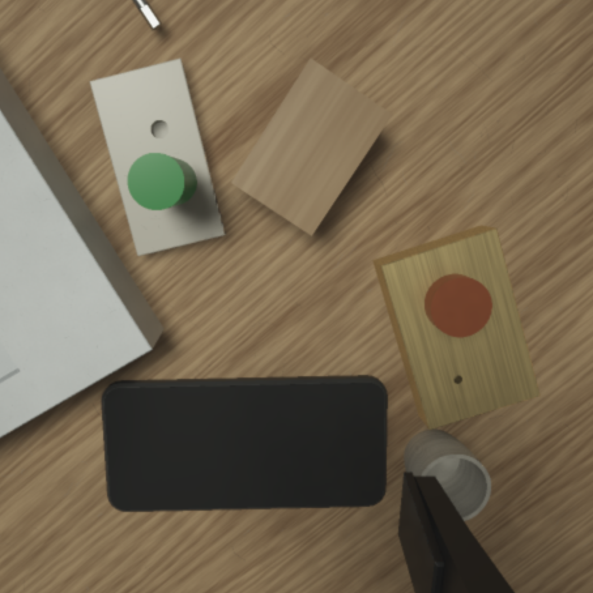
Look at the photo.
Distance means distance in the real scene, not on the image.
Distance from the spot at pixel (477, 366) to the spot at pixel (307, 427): 9.0 centimeters
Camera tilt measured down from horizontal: 79 deg
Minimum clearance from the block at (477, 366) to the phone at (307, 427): 1.3 centimeters
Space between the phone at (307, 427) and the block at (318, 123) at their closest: 7.7 centimeters
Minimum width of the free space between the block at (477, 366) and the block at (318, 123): 3.8 centimeters
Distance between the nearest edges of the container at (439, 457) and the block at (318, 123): 12.3 centimeters
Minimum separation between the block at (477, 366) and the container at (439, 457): 0.7 centimeters
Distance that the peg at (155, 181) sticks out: 6.0 centimeters
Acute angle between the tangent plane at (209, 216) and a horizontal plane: 0 deg
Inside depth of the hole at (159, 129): 0.8 centimeters
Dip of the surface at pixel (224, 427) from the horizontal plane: 0 deg
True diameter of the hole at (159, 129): 0.9 centimeters
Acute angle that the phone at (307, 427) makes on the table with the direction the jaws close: 1 deg
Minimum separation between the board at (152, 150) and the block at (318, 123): 1.0 centimeters
